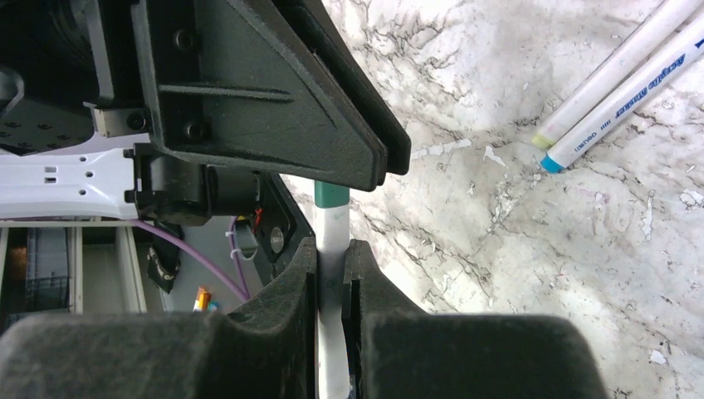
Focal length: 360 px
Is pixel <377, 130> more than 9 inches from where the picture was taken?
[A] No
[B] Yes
[A] No

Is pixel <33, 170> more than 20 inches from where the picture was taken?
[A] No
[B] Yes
[A] No

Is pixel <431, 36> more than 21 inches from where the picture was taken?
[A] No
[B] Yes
[A] No

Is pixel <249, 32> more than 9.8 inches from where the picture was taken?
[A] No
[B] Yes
[A] No

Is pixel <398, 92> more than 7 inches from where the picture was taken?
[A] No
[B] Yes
[B] Yes

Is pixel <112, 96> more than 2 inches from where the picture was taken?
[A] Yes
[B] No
[A] Yes

